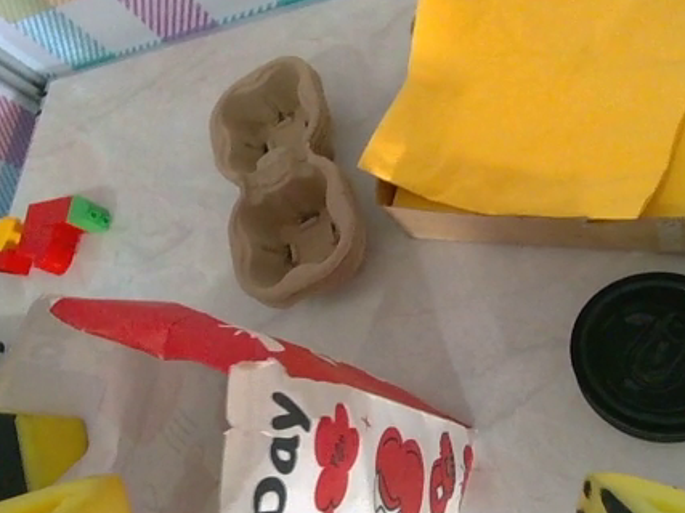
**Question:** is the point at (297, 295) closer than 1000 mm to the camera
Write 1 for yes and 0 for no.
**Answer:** 1

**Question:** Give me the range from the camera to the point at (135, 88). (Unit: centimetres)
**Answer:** 74.3

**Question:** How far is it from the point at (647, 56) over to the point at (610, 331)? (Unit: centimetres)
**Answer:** 18.0

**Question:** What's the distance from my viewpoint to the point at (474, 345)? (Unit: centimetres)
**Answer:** 43.3

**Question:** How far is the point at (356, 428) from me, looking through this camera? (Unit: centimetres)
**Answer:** 24.8

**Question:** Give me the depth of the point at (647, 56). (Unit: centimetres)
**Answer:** 40.2

